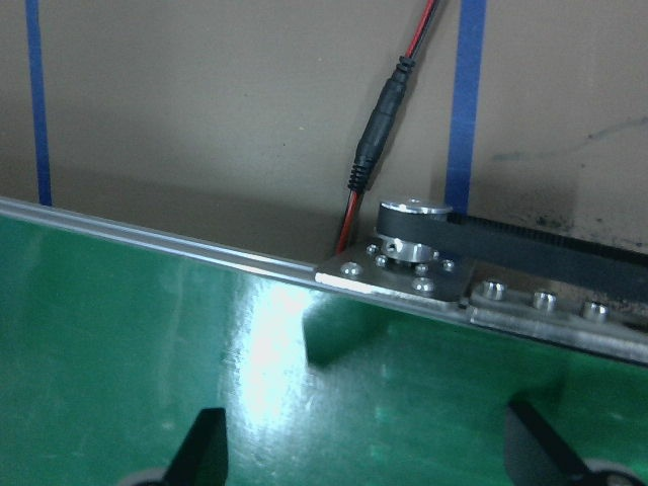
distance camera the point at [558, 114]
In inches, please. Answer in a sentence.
Seen from the camera, the point at [558, 114] lies at a depth of 7.3 in.

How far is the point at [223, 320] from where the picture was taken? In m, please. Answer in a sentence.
From where the picture was taken, the point at [223, 320] is about 0.172 m away.

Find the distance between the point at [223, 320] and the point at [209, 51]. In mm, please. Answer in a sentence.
The 3D distance between the point at [223, 320] and the point at [209, 51] comes to 138 mm.

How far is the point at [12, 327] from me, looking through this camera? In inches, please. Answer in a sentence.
In this image, the depth of the point at [12, 327] is roughly 8.4 in.

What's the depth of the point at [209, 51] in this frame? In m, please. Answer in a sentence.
In camera coordinates, the point at [209, 51] has a depth of 0.231 m.

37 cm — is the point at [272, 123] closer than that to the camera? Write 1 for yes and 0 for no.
1

